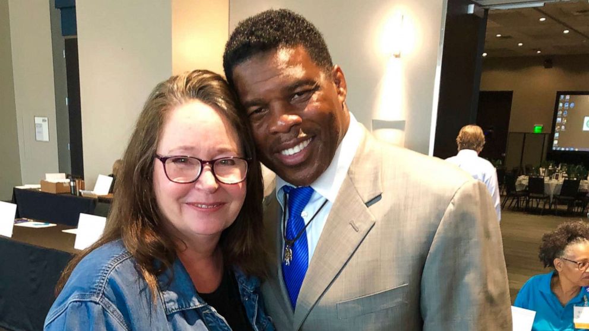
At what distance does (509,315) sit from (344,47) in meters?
4.10

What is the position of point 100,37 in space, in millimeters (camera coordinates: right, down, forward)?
(-2651, -1750, 5297)

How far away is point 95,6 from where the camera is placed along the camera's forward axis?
525 centimetres

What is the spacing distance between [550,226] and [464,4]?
580 cm

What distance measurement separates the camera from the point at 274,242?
126 cm

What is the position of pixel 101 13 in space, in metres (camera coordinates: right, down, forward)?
(-2.61, -2.05, 5.24)

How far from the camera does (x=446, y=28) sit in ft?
13.4

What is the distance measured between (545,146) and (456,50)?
34.3 ft

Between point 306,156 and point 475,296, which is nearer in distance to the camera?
point 475,296

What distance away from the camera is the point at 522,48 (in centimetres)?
1155

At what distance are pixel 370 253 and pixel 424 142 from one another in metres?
3.59

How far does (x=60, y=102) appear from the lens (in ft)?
21.5

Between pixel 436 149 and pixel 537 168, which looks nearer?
pixel 436 149

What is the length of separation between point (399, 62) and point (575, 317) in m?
2.99

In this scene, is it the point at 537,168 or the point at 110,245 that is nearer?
the point at 110,245

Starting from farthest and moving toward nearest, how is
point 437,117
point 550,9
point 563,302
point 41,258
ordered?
point 550,9 → point 437,117 → point 41,258 → point 563,302

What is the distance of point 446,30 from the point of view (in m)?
4.07

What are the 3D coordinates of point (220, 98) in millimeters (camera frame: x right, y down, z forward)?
(-193, -176, 1009)

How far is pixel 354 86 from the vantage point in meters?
4.67

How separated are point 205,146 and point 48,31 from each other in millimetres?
7088

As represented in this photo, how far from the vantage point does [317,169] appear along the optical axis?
110 centimetres

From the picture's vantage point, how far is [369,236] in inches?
39.6

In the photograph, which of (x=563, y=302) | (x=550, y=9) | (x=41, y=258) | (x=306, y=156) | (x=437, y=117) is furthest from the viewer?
(x=550, y=9)
